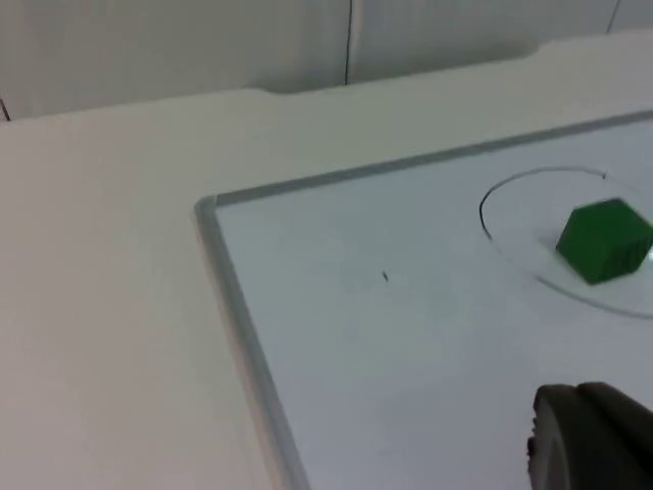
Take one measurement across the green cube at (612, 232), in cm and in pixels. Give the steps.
True size: about 6.7 cm
Endpoints: (575, 270), (634, 211)
Size in the image = sqrt((634 - 575)^2 + (270 - 211)^2) = 83 px
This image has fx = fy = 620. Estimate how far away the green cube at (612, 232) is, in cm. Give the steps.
Distance = focal length * true size / size in the image = 620 * 6.7 / 83 = 50.0 cm
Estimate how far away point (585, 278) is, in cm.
53.3
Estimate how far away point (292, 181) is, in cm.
62.2
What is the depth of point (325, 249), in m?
0.554
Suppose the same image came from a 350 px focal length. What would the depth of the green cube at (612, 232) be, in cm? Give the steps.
Distance = focal length * true size / size in the image = 350 * 6.7 / 83 = 28.3 cm
